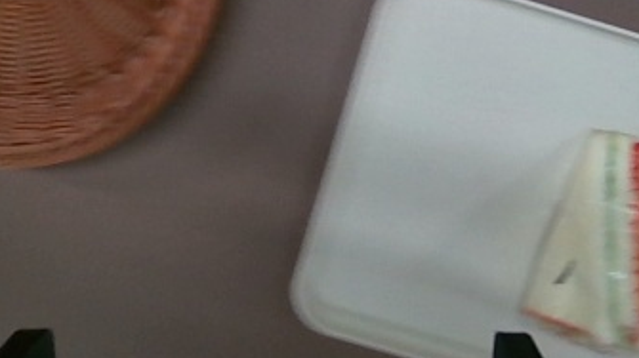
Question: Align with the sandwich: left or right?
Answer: right

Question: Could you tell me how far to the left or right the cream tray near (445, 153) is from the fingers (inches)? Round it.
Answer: right by 4 inches

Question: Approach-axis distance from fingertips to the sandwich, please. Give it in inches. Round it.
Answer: 13 inches

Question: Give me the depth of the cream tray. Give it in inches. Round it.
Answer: 20 inches

